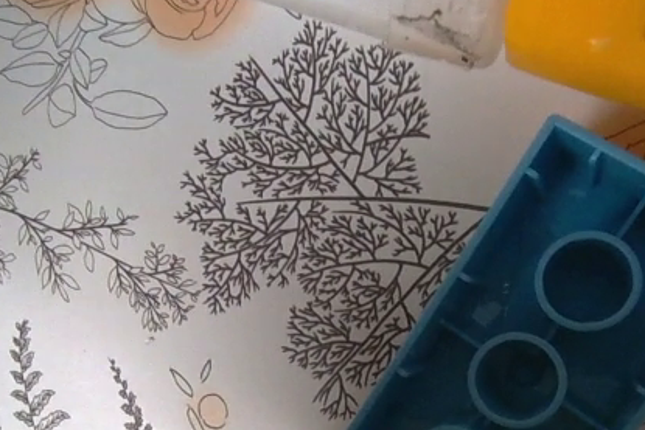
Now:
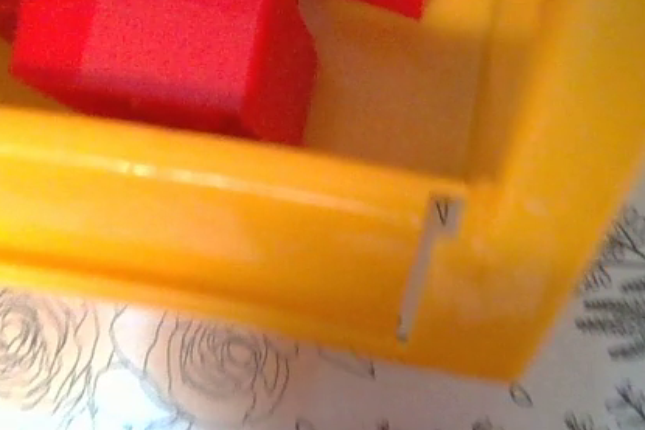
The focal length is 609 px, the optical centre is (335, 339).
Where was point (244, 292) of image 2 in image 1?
moved
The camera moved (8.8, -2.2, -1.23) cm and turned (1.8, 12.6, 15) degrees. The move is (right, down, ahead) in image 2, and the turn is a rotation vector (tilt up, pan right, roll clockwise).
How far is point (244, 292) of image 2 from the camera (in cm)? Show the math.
Same point in image 1: it moved, so can't triangulate
Depth by eye ≈ 7.3 cm
